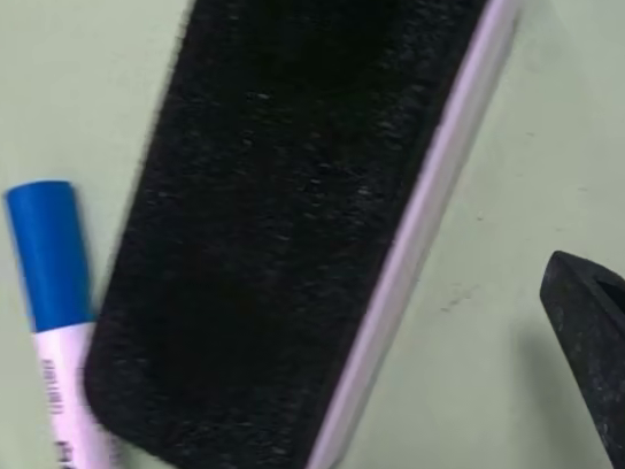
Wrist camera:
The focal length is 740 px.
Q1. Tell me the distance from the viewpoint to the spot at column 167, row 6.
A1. 18.6 centimeters

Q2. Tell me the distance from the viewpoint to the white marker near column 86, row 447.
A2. 17.5 centimeters

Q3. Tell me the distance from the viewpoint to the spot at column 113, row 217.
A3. 19.0 centimeters

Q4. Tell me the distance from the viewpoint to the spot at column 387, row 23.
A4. 13.6 centimeters

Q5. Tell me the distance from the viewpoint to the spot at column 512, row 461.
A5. 16.0 centimeters

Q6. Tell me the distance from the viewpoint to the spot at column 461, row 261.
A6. 16.3 centimeters

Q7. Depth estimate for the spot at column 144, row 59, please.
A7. 18.8 centimeters

